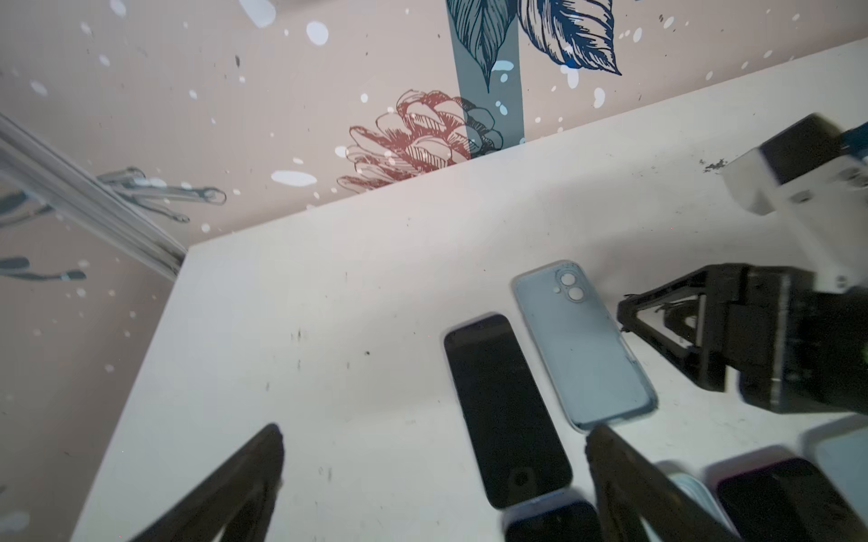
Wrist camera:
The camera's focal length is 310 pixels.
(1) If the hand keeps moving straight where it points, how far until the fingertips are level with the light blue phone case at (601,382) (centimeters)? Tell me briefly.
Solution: The light blue phone case is 13.7cm ahead.
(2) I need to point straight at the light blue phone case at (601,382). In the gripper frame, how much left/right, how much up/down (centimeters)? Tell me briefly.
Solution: Go 15.4cm right and 12.3cm down.
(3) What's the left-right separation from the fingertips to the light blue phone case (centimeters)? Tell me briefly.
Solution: Approximately 15.4cm right.
